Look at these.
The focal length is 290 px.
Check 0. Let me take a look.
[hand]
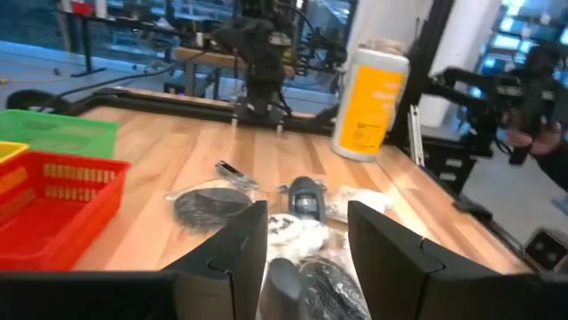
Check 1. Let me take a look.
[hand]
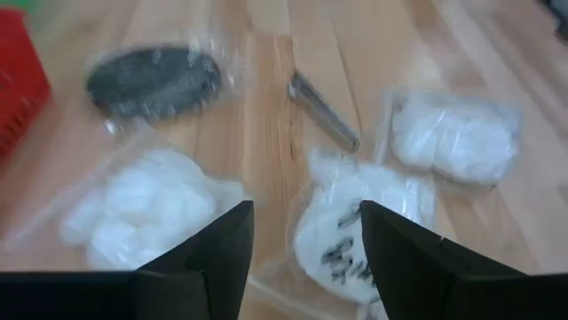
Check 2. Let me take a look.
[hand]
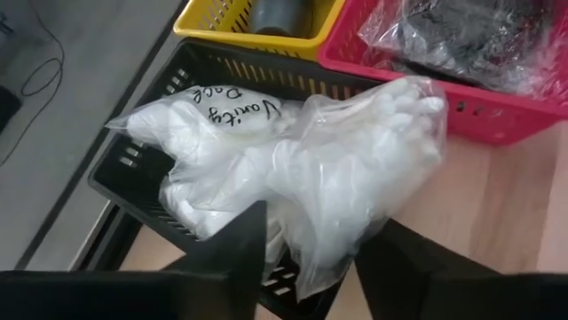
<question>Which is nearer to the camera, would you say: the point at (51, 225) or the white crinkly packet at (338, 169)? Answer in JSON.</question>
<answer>{"value": "white crinkly packet at (338, 169)"}</answer>
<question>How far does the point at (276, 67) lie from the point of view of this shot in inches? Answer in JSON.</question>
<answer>{"value_in": 6.4}</answer>
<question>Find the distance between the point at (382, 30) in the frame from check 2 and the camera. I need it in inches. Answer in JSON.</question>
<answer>{"value_in": 6.6}</answer>
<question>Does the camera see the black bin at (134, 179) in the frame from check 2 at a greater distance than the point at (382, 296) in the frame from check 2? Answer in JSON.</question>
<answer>{"value": true}</answer>
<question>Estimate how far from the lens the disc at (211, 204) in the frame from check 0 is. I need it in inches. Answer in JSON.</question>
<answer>{"value_in": 14.4}</answer>
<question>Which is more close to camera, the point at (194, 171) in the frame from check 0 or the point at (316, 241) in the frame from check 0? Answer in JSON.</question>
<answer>{"value": "point at (316, 241) in the frame from check 0"}</answer>
